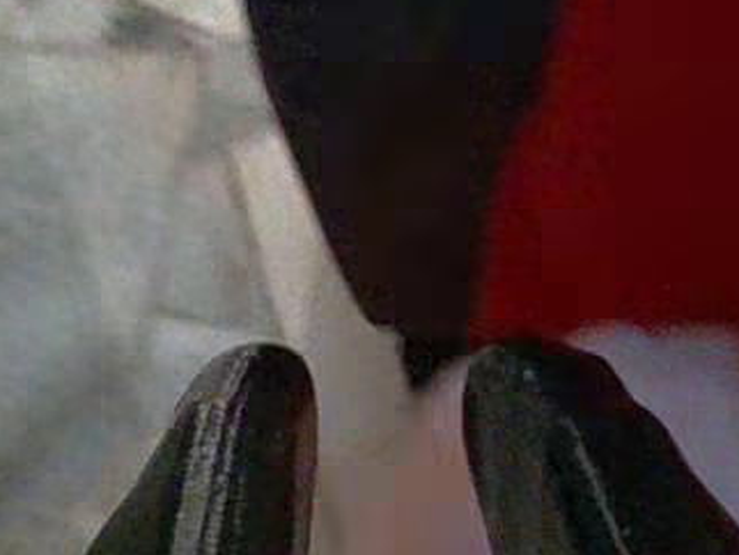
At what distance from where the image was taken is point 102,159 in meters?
0.64

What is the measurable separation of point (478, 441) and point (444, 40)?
198 mm

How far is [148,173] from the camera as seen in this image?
635mm

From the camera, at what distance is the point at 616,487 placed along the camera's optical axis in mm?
69

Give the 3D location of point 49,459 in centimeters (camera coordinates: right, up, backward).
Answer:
(-17.9, -10.2, -50.1)

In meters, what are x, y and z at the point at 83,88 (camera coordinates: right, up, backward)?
(-0.213, 0.140, -0.683)

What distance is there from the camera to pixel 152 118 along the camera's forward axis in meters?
0.67

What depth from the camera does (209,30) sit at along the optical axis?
725 mm

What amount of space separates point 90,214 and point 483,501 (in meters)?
0.55

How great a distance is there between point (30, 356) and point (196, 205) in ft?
0.49

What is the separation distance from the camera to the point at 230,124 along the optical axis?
665mm

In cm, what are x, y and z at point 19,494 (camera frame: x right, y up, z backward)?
(-19.1, -11.9, -48.8)

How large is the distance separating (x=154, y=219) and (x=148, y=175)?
0.04m

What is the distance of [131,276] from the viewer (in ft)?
1.91

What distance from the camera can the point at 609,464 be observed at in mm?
71

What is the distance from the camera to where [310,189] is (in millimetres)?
368
